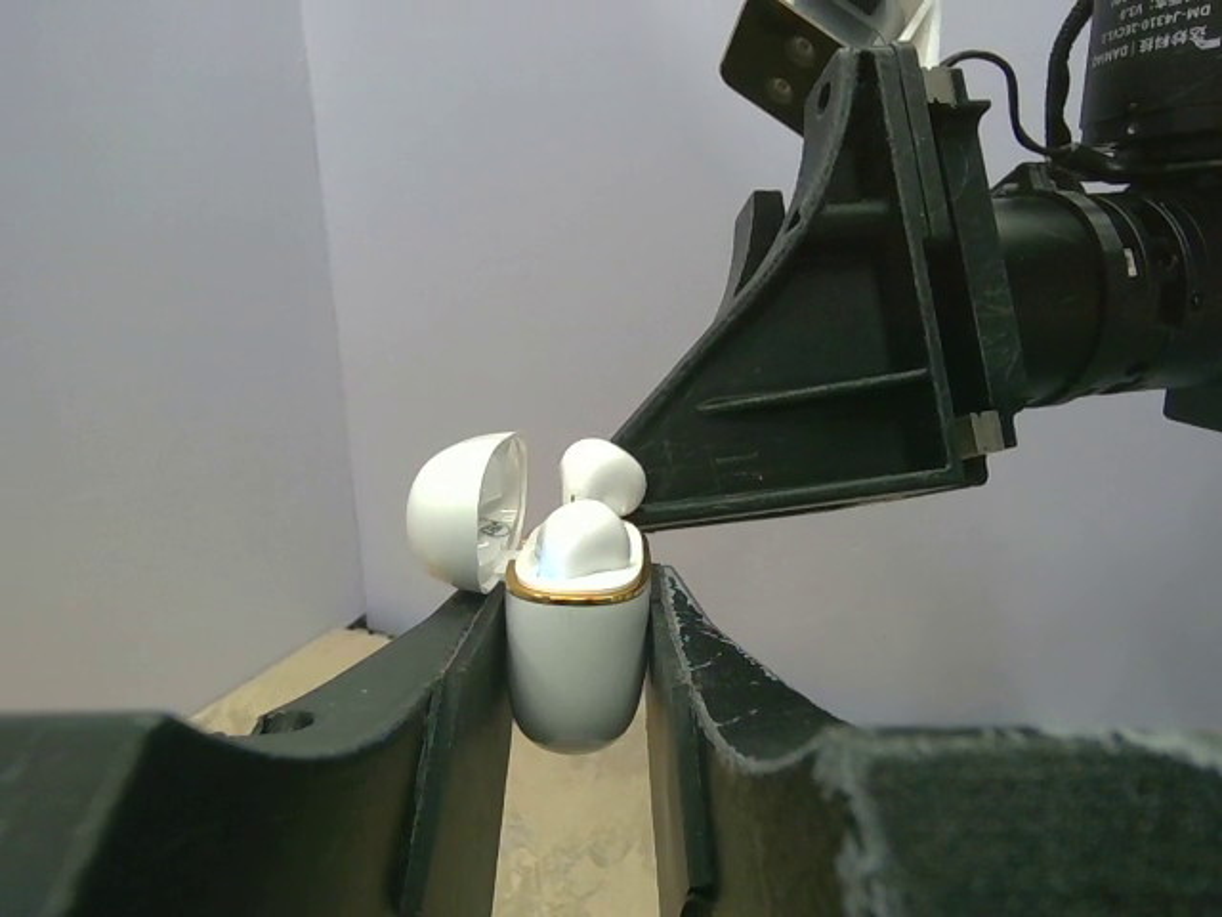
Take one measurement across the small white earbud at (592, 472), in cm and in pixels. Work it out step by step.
True size ~ 1.7 cm
Endpoints: (562, 464), (643, 487)
Size in the image = sqrt((643 - 562)**2 + (487 - 464)**2) = 84 px
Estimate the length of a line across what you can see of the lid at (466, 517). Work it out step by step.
True size ~ 2.3 cm
Endpoints: (466, 440), (466, 589)
Size in the image = 589 - 440 = 149 px
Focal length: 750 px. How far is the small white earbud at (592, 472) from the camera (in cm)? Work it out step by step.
Depth = focal length * true size / size in the image = 750 * 1.7 / 84 = 15.2 cm
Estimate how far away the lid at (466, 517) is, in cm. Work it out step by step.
Depth = focal length * true size / size in the image = 750 * 2.3 / 149 = 11.6 cm
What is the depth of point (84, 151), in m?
0.555
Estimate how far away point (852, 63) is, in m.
0.160
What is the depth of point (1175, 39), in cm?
18.2
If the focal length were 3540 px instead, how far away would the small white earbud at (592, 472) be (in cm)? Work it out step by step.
Depth = focal length * true size / size in the image = 3540 * 1.7 / 84 = 71.6 cm
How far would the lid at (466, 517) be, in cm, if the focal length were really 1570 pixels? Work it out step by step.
Depth = focal length * true size / size in the image = 1570 * 2.3 / 149 = 24.2 cm
